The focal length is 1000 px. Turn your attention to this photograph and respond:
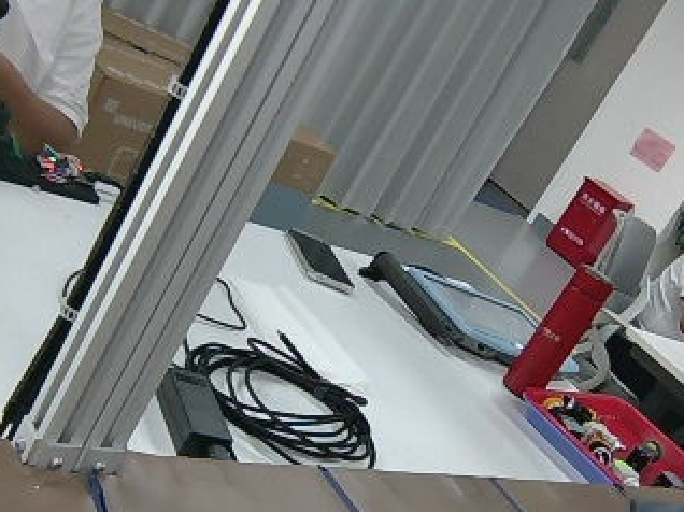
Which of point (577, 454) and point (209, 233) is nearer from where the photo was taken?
point (209, 233)

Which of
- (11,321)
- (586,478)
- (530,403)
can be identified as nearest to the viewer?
(11,321)

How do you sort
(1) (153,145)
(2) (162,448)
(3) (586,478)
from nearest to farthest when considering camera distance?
(1) (153,145), (2) (162,448), (3) (586,478)

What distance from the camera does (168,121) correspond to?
602 mm

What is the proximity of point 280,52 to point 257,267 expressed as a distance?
0.85 metres

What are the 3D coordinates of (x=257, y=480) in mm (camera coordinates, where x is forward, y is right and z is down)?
(786, -67, 178)

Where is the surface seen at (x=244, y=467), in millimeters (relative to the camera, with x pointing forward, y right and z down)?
(796, -78, 170)

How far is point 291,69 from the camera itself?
0.59m

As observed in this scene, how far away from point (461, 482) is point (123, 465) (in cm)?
37.8

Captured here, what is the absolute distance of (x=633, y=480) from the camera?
4.387ft

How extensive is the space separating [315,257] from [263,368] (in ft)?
1.41

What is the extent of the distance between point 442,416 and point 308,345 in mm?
199

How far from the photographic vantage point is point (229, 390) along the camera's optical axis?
3.424 feet

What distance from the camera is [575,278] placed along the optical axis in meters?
1.46

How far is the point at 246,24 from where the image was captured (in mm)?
561

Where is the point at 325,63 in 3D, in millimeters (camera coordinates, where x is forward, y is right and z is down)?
(595, -9, -112)

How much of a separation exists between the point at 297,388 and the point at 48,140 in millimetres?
675

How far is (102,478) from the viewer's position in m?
0.69

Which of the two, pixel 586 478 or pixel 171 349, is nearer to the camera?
pixel 171 349

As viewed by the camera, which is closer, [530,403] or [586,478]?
[586,478]

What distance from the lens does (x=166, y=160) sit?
0.60 meters

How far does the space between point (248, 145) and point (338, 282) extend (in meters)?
0.92

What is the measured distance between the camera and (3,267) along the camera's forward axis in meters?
1.05
